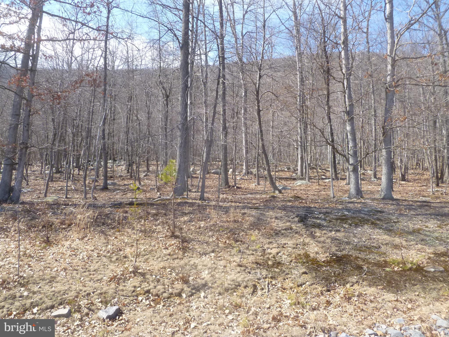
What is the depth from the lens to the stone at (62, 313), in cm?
530.0
